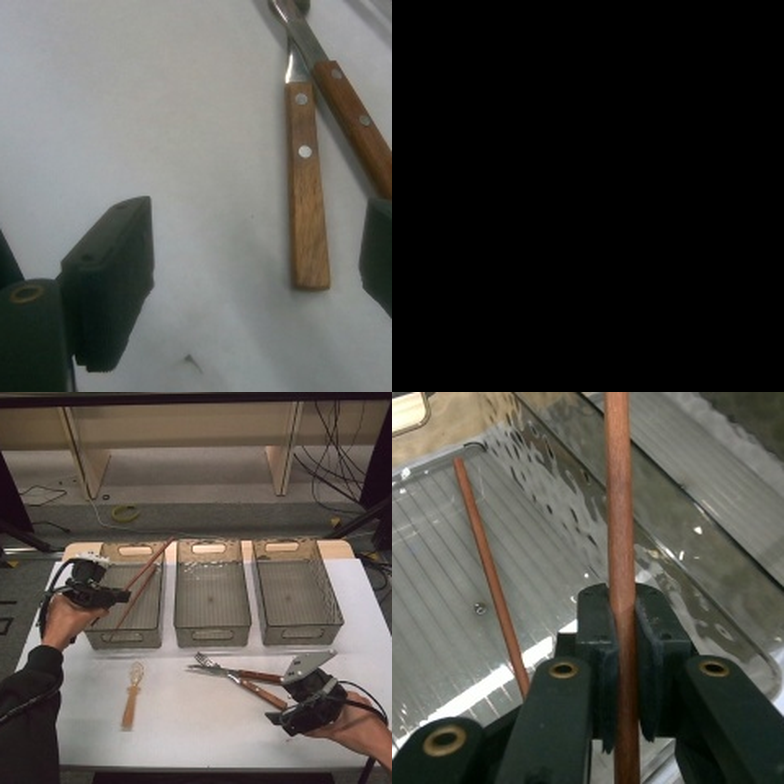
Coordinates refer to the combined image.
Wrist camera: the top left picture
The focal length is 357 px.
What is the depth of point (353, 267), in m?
0.159
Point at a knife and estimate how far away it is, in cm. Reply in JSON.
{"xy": [371, 147], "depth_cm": 16.2}
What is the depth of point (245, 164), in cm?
17.4
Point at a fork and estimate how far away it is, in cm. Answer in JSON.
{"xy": [307, 203], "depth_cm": 15.6}
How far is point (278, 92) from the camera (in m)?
0.185
